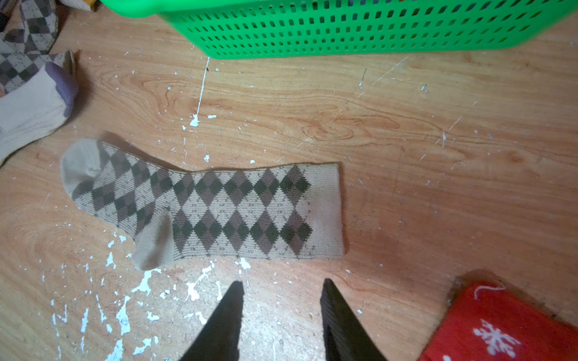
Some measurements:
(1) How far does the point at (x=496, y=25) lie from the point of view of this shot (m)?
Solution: 0.138 m
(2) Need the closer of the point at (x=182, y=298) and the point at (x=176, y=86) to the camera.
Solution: the point at (x=182, y=298)
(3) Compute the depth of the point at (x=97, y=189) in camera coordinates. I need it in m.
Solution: 0.229 m
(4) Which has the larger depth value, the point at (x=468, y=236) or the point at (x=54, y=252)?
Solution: the point at (x=54, y=252)
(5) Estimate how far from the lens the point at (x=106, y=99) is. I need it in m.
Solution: 0.261 m
